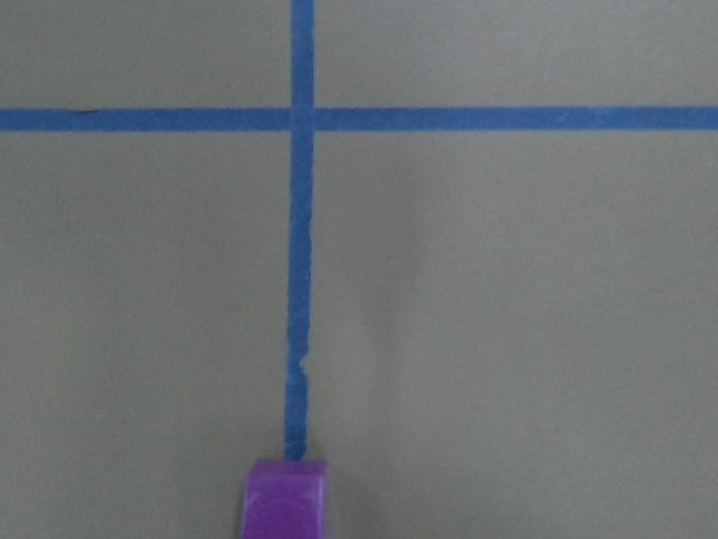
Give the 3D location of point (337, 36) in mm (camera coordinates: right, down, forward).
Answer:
(-9, -101, 270)

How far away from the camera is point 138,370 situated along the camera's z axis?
274mm

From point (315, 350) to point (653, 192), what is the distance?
15.8 cm

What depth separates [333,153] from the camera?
10.66 inches

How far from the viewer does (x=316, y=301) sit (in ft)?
0.891

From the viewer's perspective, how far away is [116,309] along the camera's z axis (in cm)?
27.5

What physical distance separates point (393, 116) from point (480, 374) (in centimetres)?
11.6

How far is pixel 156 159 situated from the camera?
0.897 feet

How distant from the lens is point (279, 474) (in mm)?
254

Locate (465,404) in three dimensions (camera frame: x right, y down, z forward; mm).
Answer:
(45, 57, 270)

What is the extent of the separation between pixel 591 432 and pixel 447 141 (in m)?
0.137

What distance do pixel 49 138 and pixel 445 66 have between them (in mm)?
176

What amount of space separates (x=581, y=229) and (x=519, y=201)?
0.029 meters

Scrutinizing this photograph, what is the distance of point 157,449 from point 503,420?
148mm

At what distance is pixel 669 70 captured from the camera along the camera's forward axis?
26.6 centimetres

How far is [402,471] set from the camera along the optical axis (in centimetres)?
27.1

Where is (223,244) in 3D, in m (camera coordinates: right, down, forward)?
(-0.059, -0.011, 0.273)

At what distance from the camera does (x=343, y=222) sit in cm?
27.1
